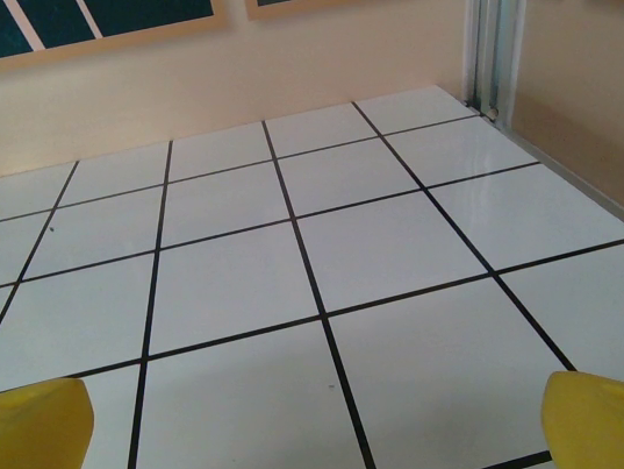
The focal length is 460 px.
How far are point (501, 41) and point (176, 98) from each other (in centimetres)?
33.8

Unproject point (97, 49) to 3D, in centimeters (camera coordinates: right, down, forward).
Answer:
(-20.4, -17.5, 42.7)

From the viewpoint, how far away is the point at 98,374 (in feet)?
0.801

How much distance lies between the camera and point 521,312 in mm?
242

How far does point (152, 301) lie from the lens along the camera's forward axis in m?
0.285

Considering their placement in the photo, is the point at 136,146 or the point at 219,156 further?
the point at 136,146

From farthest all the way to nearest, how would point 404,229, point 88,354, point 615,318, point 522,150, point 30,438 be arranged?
point 522,150 → point 404,229 → point 88,354 → point 615,318 → point 30,438

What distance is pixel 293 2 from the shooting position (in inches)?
17.31

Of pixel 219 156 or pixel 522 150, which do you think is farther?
pixel 219 156

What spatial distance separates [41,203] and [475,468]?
40.6cm

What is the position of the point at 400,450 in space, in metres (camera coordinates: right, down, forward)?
(0.037, 0.090, 0.191)

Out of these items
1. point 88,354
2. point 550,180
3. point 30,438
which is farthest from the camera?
point 550,180

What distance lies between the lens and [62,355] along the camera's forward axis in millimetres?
258

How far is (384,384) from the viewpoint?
8.58 inches

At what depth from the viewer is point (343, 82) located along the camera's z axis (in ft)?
1.617

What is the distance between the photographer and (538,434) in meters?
0.189

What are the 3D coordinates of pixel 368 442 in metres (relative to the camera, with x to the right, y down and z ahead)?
(0.024, 0.089, 0.196)

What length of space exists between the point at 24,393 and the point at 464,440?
0.169 m

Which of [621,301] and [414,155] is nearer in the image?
[621,301]

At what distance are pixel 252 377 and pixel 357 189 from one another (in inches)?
7.09

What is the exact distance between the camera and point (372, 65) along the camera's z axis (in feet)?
1.602

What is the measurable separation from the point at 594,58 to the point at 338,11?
232 millimetres

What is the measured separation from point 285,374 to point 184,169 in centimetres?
26.0
